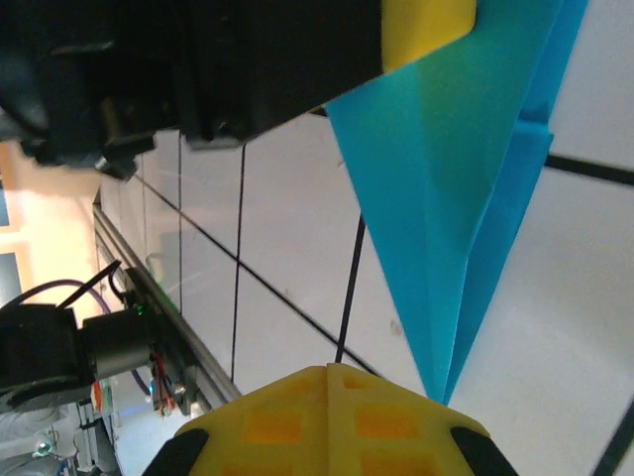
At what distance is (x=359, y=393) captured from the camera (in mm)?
75

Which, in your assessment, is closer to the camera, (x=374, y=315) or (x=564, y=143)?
(x=564, y=143)

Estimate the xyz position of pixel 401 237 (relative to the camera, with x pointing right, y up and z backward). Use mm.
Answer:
(31, 2, -144)

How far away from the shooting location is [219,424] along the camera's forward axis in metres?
0.065

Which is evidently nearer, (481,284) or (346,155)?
(481,284)

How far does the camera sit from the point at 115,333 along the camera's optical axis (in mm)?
373

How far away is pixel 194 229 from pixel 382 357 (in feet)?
0.634

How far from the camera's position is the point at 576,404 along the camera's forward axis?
10.5 centimetres

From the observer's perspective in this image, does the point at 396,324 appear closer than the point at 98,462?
Yes

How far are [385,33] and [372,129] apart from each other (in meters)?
0.056

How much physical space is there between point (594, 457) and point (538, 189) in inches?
2.88

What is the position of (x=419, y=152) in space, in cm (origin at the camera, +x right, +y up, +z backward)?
(3.5, 3.0, -13.2)

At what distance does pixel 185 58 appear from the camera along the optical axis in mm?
96

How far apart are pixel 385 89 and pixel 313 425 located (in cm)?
11.5

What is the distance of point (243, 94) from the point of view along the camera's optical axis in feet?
0.327

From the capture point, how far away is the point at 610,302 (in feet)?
0.314

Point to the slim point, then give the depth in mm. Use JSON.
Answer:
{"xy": [436, 382], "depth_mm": 137}

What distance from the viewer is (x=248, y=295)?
0.247m
